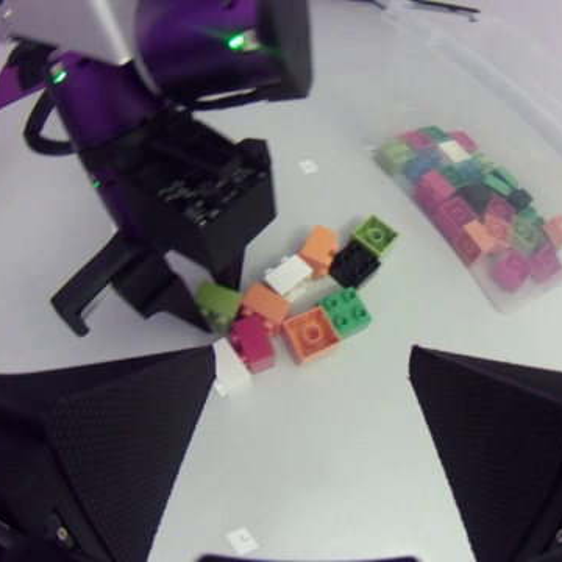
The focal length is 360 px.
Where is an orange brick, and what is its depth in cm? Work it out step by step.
Pixel: (308, 333)
Endpoints: (299, 314), (320, 354)
Size in the image = √((320 − 299)² + (354 − 314)²) = 45 px
Physical size ≈ 3.3 cm
Depth = focal length × physical size ÷ size in the image = 360 × 3.3 ÷ 45 = 26.4 cm
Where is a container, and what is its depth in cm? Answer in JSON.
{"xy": [478, 86], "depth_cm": 20.7}
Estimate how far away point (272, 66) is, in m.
0.109
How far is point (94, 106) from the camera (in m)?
0.119
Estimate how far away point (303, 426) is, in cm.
23.2
